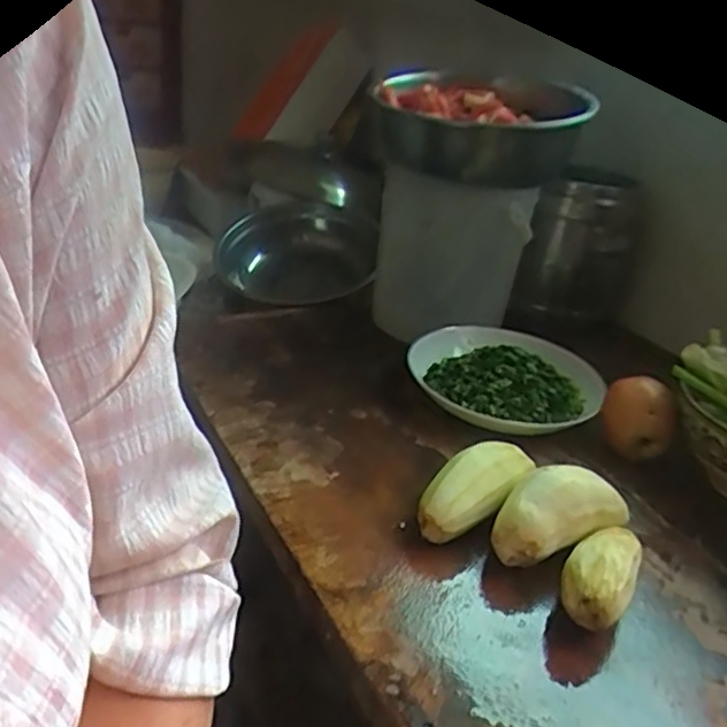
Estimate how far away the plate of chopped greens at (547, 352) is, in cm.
72.4
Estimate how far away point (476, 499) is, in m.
0.526
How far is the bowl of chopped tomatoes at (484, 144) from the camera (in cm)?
86.0
